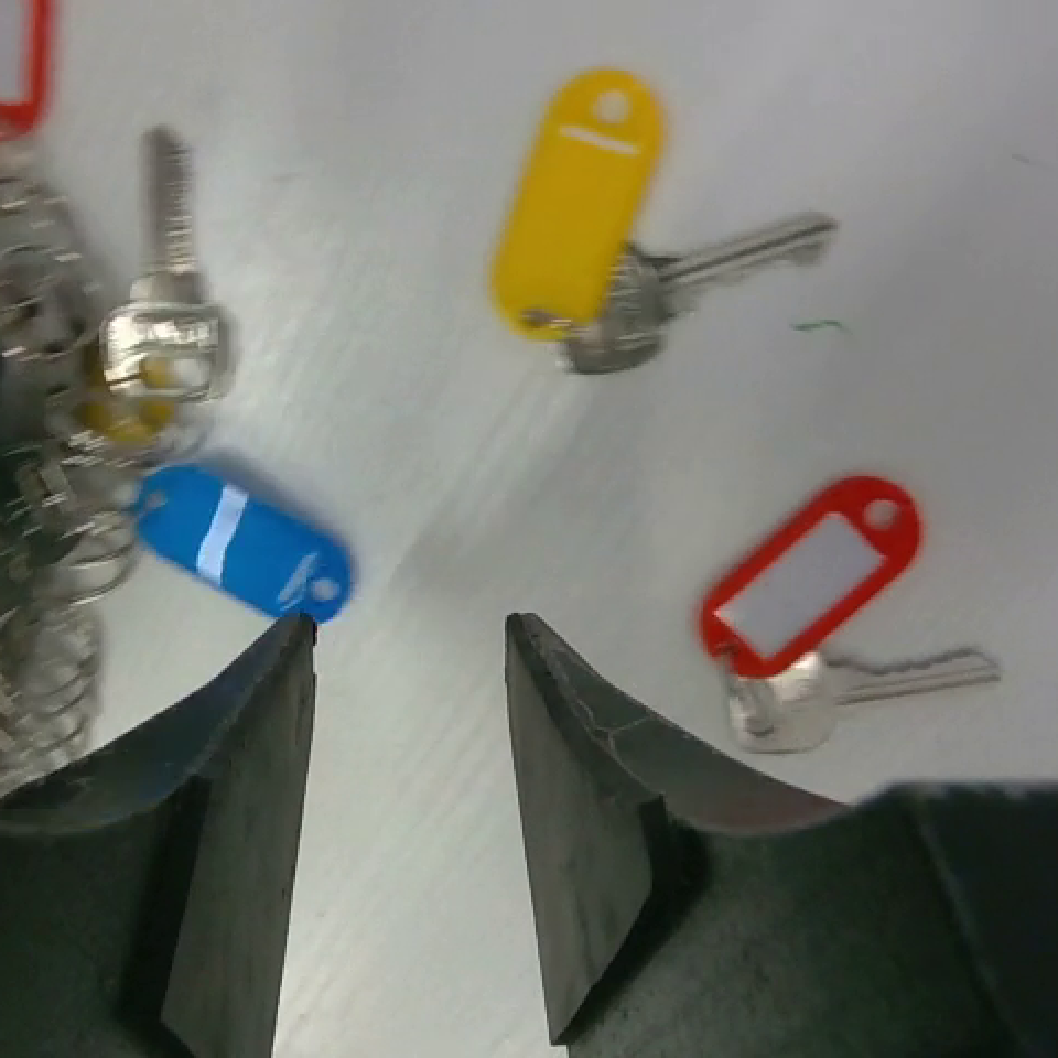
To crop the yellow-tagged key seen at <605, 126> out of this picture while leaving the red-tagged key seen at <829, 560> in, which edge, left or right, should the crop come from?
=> Left
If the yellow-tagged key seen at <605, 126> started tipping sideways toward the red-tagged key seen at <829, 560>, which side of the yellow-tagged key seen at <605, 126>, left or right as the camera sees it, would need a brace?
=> Right
